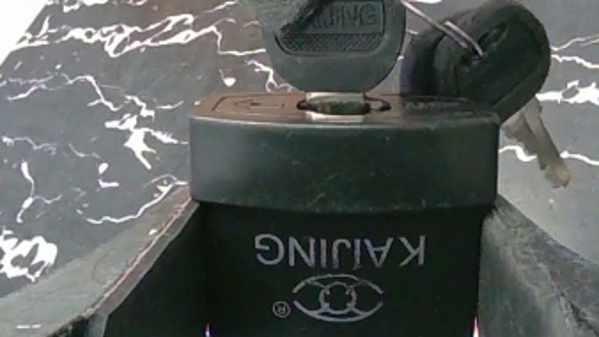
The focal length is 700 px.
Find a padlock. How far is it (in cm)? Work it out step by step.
Position in the image: (342, 220)
Edge pixels: (210, 290), (476, 297)
Apparent span = √((476 − 210)² + (297 − 290)²) = 266 px
True span ≈ 4.9 cm
Distance from the camera = focal length × true span / apparent span = 700 × 4.9 / 266 = 12.9 cm
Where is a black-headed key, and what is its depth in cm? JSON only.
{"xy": [500, 75], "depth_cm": 14.6}
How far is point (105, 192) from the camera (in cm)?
38.7
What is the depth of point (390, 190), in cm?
12.0
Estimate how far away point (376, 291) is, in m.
0.126
